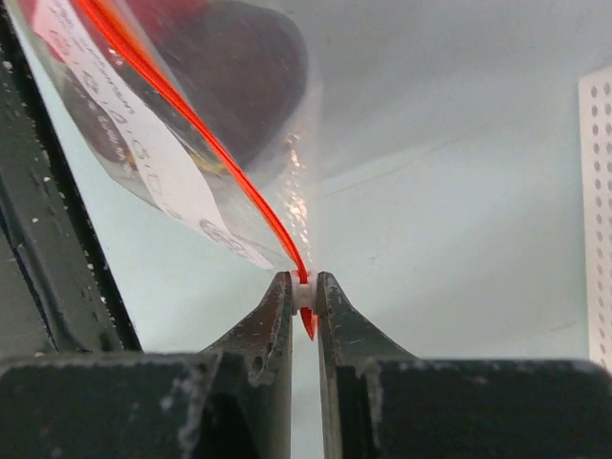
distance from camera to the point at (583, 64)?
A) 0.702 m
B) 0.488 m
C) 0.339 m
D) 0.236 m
C

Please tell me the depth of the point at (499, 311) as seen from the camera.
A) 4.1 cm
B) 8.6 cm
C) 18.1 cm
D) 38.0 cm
D

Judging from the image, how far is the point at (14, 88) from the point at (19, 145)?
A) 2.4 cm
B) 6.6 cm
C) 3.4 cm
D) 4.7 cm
D

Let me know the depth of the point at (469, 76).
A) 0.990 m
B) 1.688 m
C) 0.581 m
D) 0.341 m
D

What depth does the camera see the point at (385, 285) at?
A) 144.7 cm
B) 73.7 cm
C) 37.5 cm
C

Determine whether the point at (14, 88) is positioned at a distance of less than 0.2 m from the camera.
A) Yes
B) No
B

